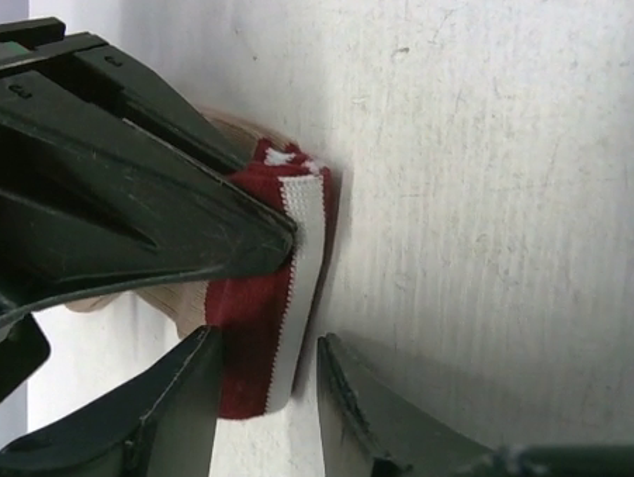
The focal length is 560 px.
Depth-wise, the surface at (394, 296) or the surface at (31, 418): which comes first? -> The nearer one is the surface at (394, 296).
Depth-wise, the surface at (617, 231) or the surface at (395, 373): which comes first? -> The nearer one is the surface at (617, 231).
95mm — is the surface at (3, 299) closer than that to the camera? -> nope
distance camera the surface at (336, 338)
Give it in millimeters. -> That's 134mm.
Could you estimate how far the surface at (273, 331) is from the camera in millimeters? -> Its depth is about 147mm.
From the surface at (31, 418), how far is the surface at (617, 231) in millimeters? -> It's about 544mm.
